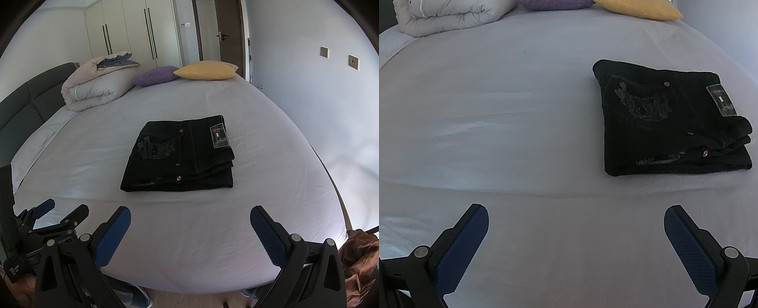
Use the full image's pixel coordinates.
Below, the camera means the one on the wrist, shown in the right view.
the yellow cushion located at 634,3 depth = 27.5 inches.
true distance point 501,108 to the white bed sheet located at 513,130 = 2.5 inches.
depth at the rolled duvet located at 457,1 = 25.0 inches.
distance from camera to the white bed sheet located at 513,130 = 11.3 inches.
